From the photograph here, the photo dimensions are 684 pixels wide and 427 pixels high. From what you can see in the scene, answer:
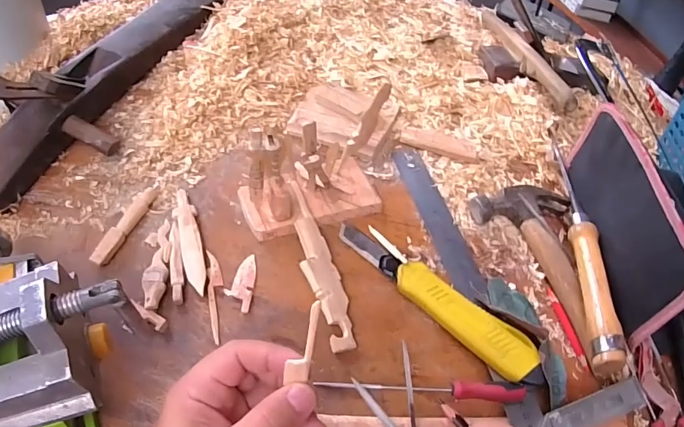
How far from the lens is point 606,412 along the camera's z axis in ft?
0.969

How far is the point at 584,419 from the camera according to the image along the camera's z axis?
0.290 meters

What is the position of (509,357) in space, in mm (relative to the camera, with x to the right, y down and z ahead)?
(122, 99, 305)

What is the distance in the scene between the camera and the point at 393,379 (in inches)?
12.41

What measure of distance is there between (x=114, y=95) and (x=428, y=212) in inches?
14.19

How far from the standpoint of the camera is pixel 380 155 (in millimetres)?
445

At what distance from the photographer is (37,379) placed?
0.190 metres

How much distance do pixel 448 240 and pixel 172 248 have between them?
9.07 inches

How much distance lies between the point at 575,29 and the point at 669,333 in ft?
1.794

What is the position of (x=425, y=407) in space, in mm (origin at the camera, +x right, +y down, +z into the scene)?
(61, 135, 302)

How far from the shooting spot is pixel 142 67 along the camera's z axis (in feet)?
1.604

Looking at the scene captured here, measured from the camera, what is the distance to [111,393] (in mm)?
288

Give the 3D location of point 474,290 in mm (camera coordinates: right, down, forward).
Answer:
(106, 58, 355)

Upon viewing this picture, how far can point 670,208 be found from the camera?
28.5 cm

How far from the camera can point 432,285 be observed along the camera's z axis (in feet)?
1.124

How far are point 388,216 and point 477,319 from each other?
122 millimetres

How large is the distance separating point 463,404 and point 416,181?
20.6cm
